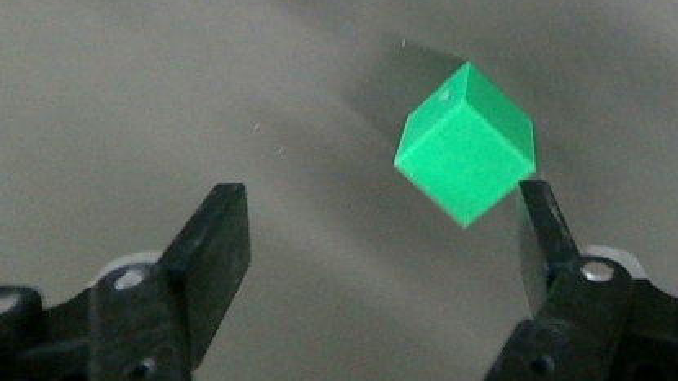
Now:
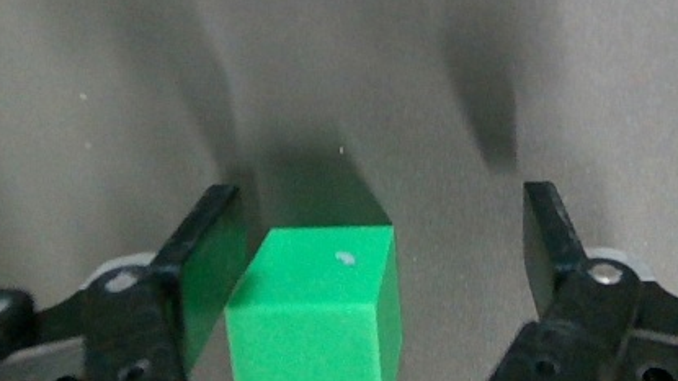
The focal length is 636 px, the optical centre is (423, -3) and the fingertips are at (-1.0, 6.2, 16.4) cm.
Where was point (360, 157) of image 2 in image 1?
[420, 41]
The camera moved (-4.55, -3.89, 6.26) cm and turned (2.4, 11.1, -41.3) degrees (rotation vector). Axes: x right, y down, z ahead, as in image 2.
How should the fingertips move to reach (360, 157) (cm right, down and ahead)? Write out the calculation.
In image 1: (420, 41)
Lens distortion: small
Corrected for the turn = (420, 41) rotated by (-2.4, -11.1, 41.3) degrees = (267, 10)
Parallax in y = 10 - 157 = -147 px
Pixels from centre = 10 - (-3) = 13 px
Depth = (focal length * move down - pixels from centre * move ahead) / parallax = (636 * (-3.89) - 13 * 6.26) / (-147) = (-2474.04 - 81.38) / (-147) = -2555.42 / (-147) = 17.4 cm
Right of the camera = (x - centre x) * depth / focal length = (360 - 423) * 17.4 / 636 = -1.7 cm
Down from the camera = (y - centre y) * depth / focal length = (157 - (-3)) * 17.4 / 636 = 4.4 cm
From the fingertips = (right, down, depth) - fingertips = (-1.7, 4.4, 17.4) - (-1.0, 6.2, 16.4) = (-0.7, -1.8, 1.0) cm
Would the fingertips close on that exact spot? maybe
